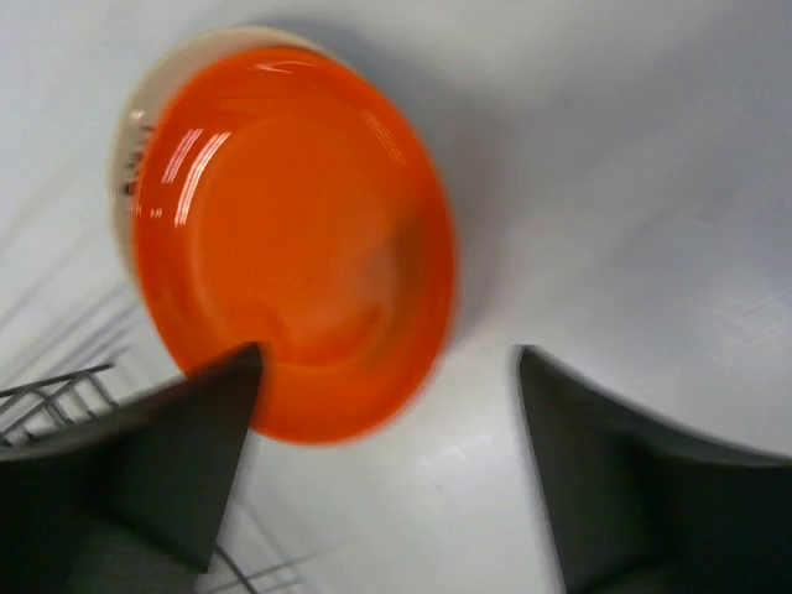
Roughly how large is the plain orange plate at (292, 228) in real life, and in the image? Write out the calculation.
True size ≈ 16.2 cm
Opposite edges: (214, 65), (373, 427)
Apparent size = sqrt((373 - 214)^2 + (427 - 65)^2) = 395 px
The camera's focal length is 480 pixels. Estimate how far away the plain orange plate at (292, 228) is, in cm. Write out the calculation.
Depth = focal length * true size / apparent size = 480 * 16.2 / 395 = 19.7 cm
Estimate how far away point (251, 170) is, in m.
0.208
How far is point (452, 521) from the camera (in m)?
0.244
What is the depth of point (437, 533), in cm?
24.8
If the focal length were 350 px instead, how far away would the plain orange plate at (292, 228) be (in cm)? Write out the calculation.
Depth = focal length * true size / apparent size = 350 * 16.2 / 395 = 14.4 cm
